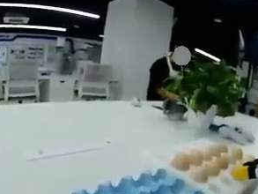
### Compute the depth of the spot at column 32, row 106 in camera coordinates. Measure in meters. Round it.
0.87 meters

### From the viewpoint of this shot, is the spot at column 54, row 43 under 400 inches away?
yes

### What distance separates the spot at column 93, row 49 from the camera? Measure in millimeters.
7090 millimeters

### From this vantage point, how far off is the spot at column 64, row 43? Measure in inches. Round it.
262 inches

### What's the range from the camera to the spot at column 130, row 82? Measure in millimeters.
3362 millimeters

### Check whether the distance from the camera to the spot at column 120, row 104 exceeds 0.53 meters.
yes

